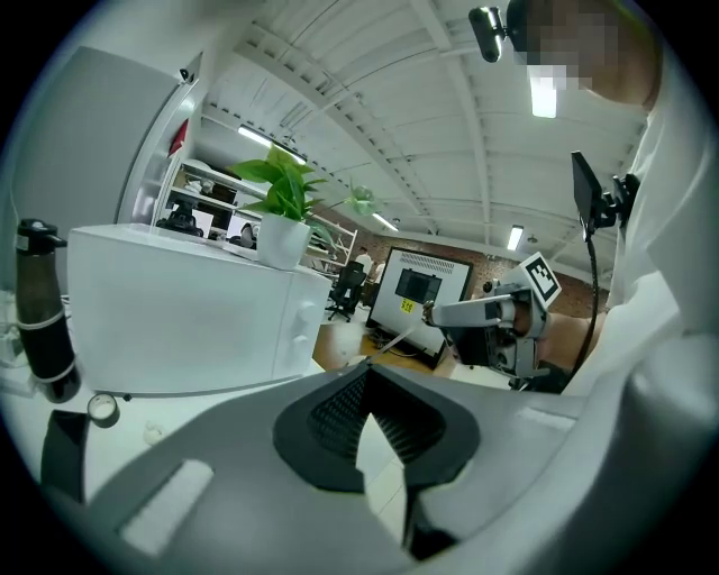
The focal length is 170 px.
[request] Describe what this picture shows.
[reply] A fisheye view from a gripper shows a bright indoor workspace with white furniture, a potted plant, and a person at the right wearing a white top and holding a gripper device with a black-and-white marker.
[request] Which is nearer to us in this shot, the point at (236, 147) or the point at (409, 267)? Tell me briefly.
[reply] The point at (409, 267), I think.
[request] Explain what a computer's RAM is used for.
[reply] RAM temporarily holds the data and programs a computer is actively using so they can be accessed quickly.
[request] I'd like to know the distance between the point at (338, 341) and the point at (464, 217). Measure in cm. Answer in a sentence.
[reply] My estimate is 404.3 cm.
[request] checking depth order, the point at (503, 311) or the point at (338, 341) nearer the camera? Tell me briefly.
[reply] The point at (503, 311), it seems.
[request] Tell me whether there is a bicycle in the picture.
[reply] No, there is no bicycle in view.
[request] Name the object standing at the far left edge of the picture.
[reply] It is a dark bottle with a black lid.
